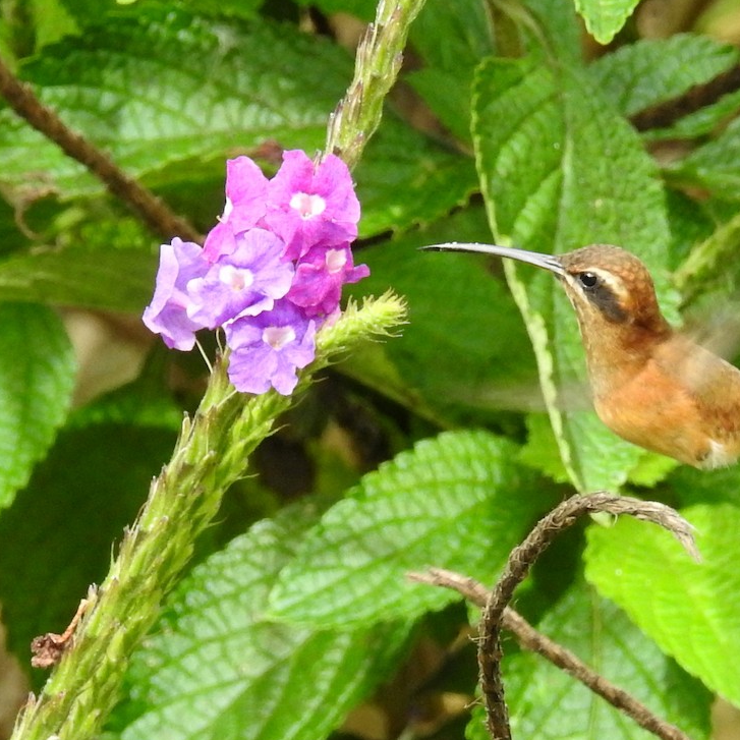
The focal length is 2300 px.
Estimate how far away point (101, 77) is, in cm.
42.5
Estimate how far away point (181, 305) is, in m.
0.31
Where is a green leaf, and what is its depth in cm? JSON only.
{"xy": [566, 211], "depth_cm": 40.4}
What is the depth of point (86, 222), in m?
0.44
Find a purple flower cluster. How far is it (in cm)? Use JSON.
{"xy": [265, 270], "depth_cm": 31.1}
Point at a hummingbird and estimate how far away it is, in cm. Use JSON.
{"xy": [684, 371], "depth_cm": 41.5}
